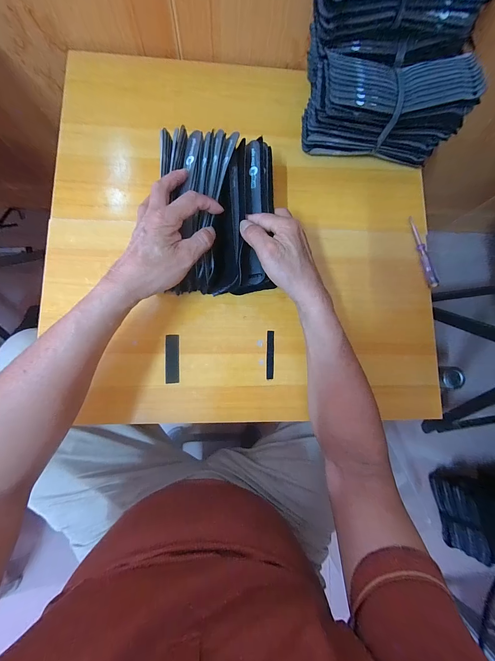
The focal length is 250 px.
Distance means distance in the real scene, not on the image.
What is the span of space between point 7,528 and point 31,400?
0.362 feet

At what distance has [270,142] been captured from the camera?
0.424m

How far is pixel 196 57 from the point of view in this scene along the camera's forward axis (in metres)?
0.431

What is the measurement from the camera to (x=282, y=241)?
29.0cm

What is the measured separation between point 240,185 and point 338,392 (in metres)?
0.293

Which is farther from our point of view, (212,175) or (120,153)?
(120,153)

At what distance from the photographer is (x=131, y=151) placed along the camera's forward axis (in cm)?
41.5

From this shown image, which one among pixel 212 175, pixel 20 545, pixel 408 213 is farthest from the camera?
pixel 20 545

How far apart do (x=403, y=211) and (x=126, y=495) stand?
635 mm

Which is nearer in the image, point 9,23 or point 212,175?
point 212,175

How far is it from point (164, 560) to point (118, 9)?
0.737 m

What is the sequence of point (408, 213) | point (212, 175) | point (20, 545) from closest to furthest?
point (212, 175) → point (408, 213) → point (20, 545)

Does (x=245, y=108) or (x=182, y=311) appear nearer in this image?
(x=182, y=311)

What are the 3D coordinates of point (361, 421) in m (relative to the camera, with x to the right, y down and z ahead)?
(0.137, 0.110, 0.304)

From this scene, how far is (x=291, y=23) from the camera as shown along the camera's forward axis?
0.393 meters

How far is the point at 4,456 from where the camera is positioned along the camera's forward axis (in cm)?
21.8

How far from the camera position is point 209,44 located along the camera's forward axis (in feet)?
1.360

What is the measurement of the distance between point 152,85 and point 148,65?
26 mm

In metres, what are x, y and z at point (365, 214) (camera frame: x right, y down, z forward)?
(0.194, -0.190, 0.416)

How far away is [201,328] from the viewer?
0.376 meters

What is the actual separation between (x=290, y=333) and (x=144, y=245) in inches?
9.04

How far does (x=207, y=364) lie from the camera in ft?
1.219

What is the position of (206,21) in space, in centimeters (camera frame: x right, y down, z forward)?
(-6.3, -47.3, 38.8)
